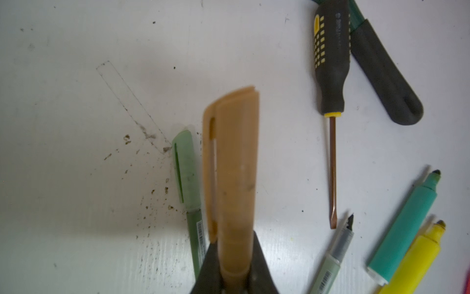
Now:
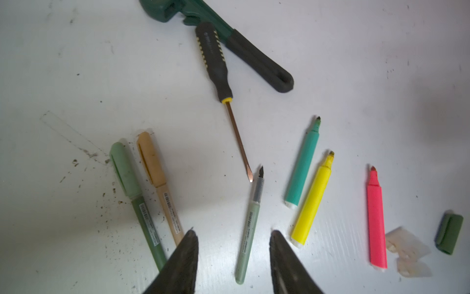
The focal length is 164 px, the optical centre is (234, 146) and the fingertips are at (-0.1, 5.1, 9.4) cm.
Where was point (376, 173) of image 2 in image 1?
out of view
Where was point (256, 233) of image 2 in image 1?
out of view
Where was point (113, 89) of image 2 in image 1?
[192, 55]
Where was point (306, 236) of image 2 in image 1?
out of view
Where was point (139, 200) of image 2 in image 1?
[196, 215]
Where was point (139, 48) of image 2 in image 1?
[236, 11]
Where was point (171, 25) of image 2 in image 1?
out of view
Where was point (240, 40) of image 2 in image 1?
[371, 37]
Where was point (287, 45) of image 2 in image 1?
[418, 62]
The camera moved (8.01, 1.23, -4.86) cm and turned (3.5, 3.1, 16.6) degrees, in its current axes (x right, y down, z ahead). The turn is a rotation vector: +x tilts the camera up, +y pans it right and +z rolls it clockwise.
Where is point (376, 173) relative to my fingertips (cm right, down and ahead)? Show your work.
Match in image 1: out of view, so can't triangulate
Depth: about 22.3 cm
Right of the camera: about 19.3 cm
Down from the camera: about 3.4 cm
From the fingertips = (right, down, depth) - fingertips = (19.3, 3.4, 22.3) - (-0.1, 5.1, 9.4) = (19.4, -1.7, 12.9) cm
Between the fingers? no
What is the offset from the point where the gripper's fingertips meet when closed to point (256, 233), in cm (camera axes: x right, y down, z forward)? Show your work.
Match in image 1: out of view, so can't triangulate
Depth: about 19.5 cm
Right of the camera: about 2.5 cm
Down from the camera: about 9.7 cm
From the fingertips = (right, down, depth) - fingertips = (2.5, 9.7, 19.5) - (-0.1, 5.1, 9.4) = (2.6, 4.6, 10.1) cm
Between the fingers? no
